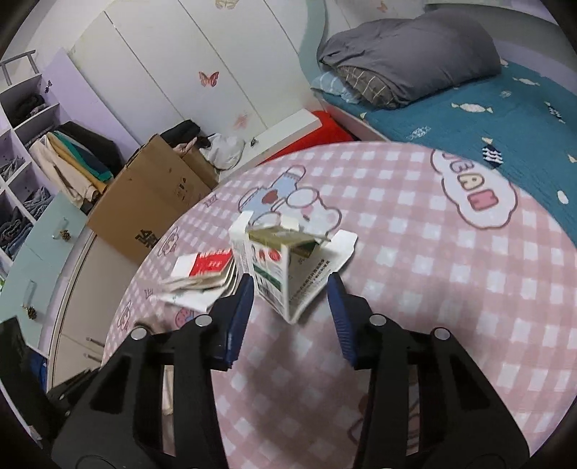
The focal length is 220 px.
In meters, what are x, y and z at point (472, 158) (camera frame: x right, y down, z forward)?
(0.487, -0.169, 0.427)

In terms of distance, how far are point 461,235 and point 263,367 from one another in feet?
0.494

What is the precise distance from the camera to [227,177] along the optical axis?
1164 millimetres

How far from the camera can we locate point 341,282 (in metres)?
0.107

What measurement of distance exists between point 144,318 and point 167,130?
1222 mm

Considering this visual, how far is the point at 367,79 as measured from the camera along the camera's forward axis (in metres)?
0.679

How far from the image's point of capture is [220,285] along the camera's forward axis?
0.168 m

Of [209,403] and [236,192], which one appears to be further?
[236,192]

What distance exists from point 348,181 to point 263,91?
4.148 feet

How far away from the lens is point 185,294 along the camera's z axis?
0.169 metres

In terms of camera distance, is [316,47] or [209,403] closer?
[209,403]

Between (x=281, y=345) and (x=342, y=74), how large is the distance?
105.0 centimetres

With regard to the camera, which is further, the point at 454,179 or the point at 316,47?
the point at 316,47

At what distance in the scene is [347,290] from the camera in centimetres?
12.9

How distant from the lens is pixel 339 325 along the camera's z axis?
88 millimetres

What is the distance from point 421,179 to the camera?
0.486 ft

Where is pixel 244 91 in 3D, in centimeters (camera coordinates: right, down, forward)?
(-27.3, -78.1, 115.9)
